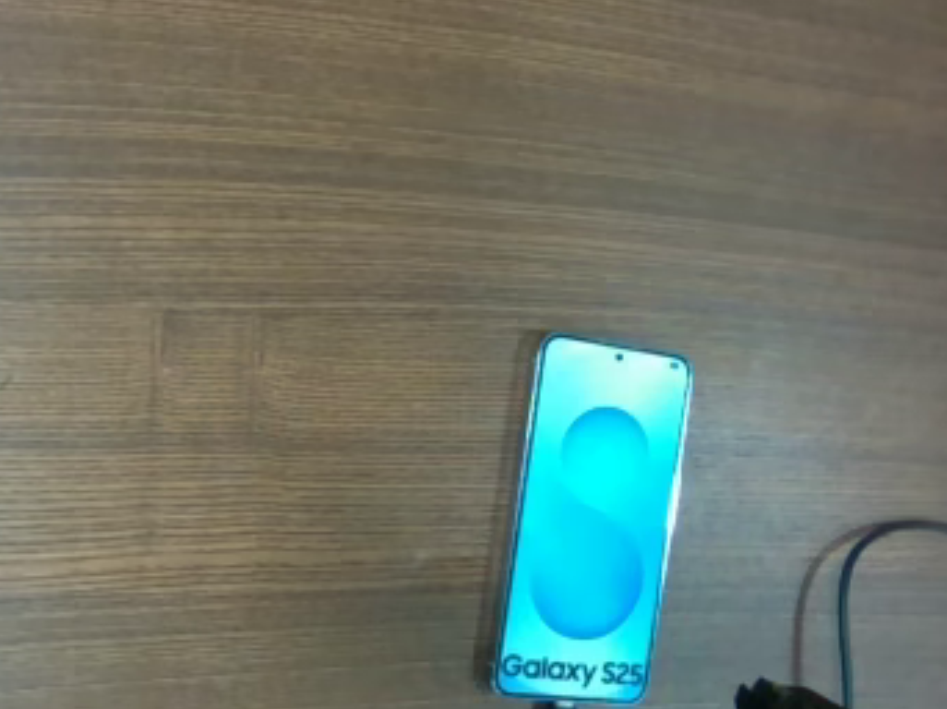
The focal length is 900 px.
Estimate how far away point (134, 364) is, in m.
0.32
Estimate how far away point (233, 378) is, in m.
0.33
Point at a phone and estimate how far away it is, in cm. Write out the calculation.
Location: (596, 505)
Edge pixels: (567, 698), (619, 347)
Span in the image = sqrt((619 - 567)^2 + (698 - 347)^2) = 355 px
Physical span: about 14.4 cm
Depth = focal length * physical span / span in the image = 900 * 14.4 / 355 = 36.5 cm
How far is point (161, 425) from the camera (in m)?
0.33
